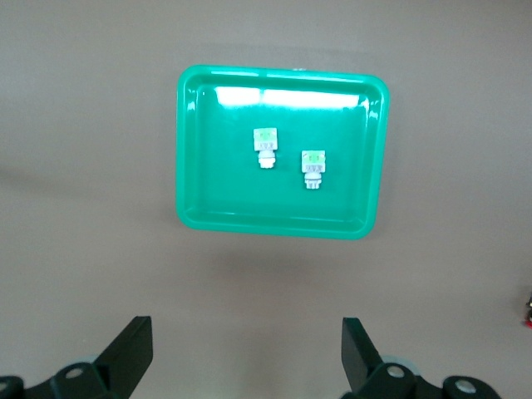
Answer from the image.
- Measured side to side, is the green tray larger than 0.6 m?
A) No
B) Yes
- A
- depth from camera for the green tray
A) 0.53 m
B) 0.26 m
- A
